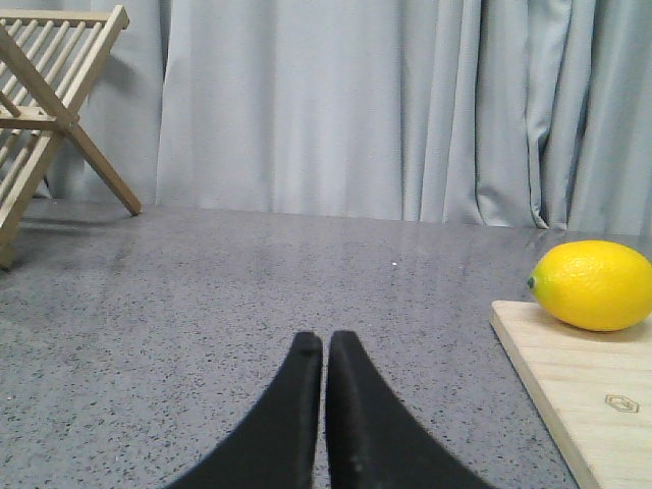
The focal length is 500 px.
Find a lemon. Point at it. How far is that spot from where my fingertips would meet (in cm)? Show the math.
Where the fingertips would meet: at (324, 366), depth ≈ 11.6 cm
Lemon: at (594, 284), depth ≈ 34.1 cm
Forward = object depth - fingertip depth = 34.1 - 11.6 = 22.5 cm
Right of the fingertips ≈ 18.1 cm
Down from the fingertips ≈ 0.8 cm
Total distance = sqrt(forward^2 + right^2 + down^2) = sqrt(22.5^2 + 18.1^2 + 0.8^2) = 28.9 cm
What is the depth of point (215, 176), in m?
0.752
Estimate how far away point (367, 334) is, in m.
0.389
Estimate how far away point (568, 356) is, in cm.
33.3
